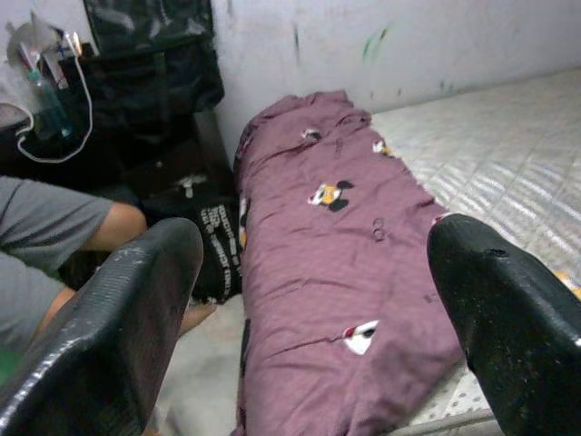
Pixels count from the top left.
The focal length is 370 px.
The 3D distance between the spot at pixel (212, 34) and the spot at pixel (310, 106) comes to 0.43 m.
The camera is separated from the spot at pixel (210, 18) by 1.30 m.
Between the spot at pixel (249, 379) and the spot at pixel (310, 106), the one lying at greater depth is the spot at pixel (310, 106).
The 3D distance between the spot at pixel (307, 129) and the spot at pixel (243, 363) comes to 0.87 m.
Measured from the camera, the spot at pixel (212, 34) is 1.34 m away.
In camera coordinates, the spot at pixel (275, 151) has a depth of 1.20 m.
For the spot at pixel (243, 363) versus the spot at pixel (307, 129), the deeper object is the spot at pixel (307, 129).
